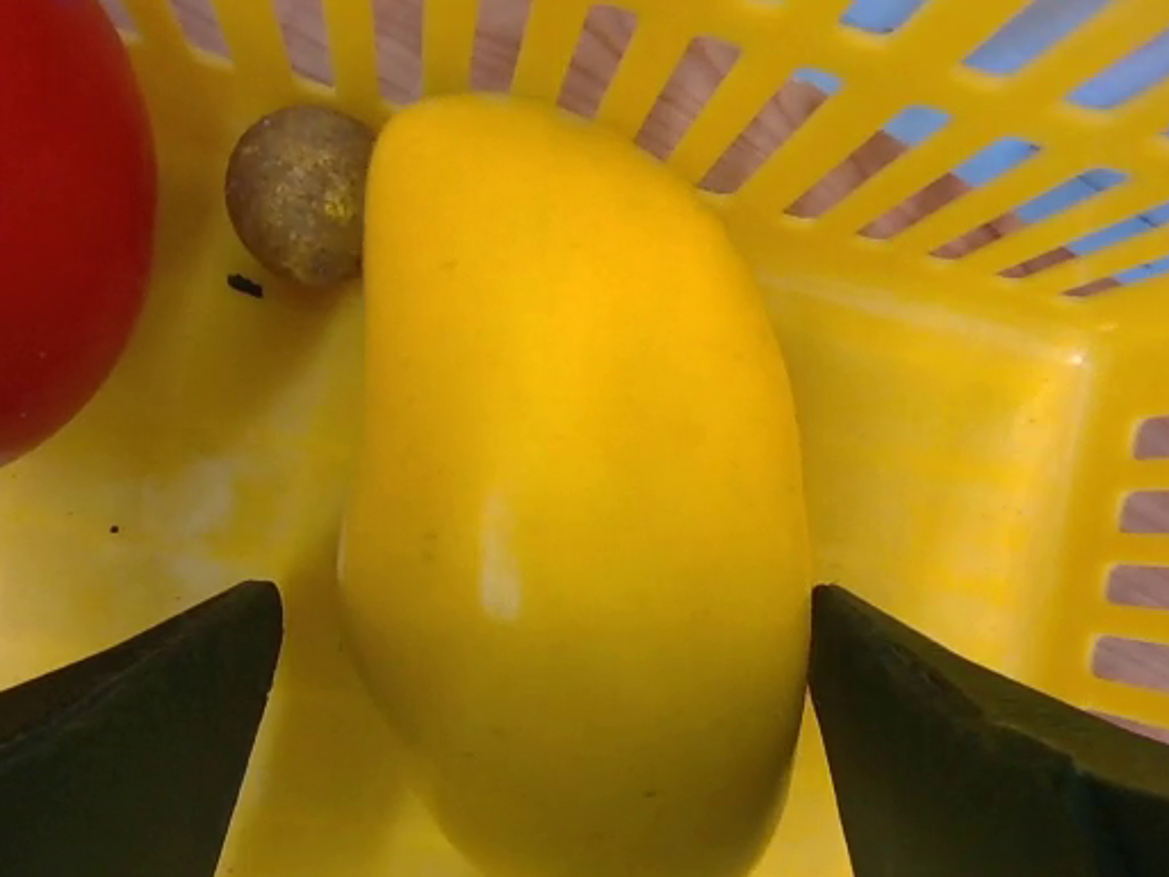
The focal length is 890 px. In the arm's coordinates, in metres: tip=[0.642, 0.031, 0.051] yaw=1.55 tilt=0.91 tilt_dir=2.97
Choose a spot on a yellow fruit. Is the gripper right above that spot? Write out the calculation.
Yellow fruit: pixel (575, 554)
Where the gripper would land: (538, 607)
Offset right in the picture: about -0.003 m
Offset up in the picture: about 0.011 m
Picture right, in the arm's axes = (cos(yaw), sin(yaw)) = (cos(1.55), sin(1.55)) = (0.021, 1.000)
Picture up, in the arm's axes = (-sin(yaw), cos(yaw)) = (-1.000, 0.021)
Move = offset right * picture right + offset up * picture up = -0.003 * (0.021, 1.000) + 0.011 * (-1.000, 0.021) = (-0.011, -0.003) m
Goal = tip + move = (0.642, 0.031) + (-0.011, -0.003) = (0.631, 0.028) m
Distance to move = sqrt((-0.011)^2 + (-0.003)^2) = 0.011 m
Lined up (within 0.02 m)? 0.011 < 0.02, so yes
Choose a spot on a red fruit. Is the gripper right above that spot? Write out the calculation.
Red fruit: pixel (3, 137)
Where the gripper would land: (538, 607)
Offset right in the picture: about -0.064 m
Offset up in the picture: about 0.055 m
Picture right, in the arm's axes = (cos(yaw), sin(yaw)) = (cos(1.55), sin(1.55)) = (0.021, 1.000)
Picture up, in the arm's axes = (-sin(yaw), cos(yaw)) = (-1.000, 0.021)
Move = offset right * picture right + offset up * picture up = -0.064 * (0.021, 1.000) + 0.055 * (-1.000, 0.021) = (-0.056, -0.063) m
Goal = tip + move = (0.642, 0.031) + (-0.056, -0.063) = (0.586, -0.032) m
Distance to move = sqrt((-0.056)^2 + (-0.063)^2) = 0.084 m
Lined up (within 0.02 m)? 0.084 >= 0.02, so no
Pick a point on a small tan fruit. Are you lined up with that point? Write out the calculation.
Small tan fruit: pixel (297, 165)
Where the gripper would land: (538, 607)
Offset right in the picture: about -0.039 m
Offset up in the picture: about 0.068 m
Picture right, in the arm's axes = (cos(yaw), sin(yaw)) = (cos(1.55), sin(1.55)) = (0.021, 1.000)
Picture up, in the arm's axes = (-sin(yaw), cos(yaw)) = (-1.000, 0.021)
Move = offset right * picture right + offset up * picture up = -0.039 * (0.021, 1.000) + 0.068 * (-1.000, 0.021) = (-0.069, -0.038) m
Goal = tip + move = (0.642, 0.031) + (-0.069, -0.038) = (0.573, -0.007) m
Distance to move = sqrt((-0.069)^2 + (-0.038)^2) = 0.079 m
Lined up (within 0.02 m)? 0.079 >= 0.02, so no
